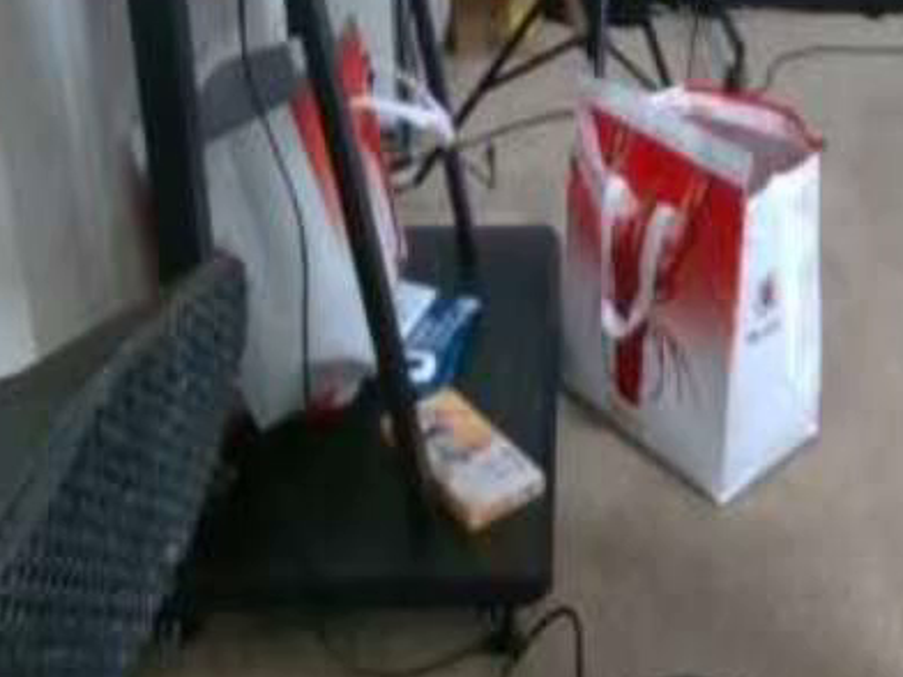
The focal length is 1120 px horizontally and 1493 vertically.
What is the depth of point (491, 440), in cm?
121.4
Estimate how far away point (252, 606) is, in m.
1.081
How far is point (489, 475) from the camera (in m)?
1.172
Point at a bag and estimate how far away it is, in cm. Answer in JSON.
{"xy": [689, 217], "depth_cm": 125.8}
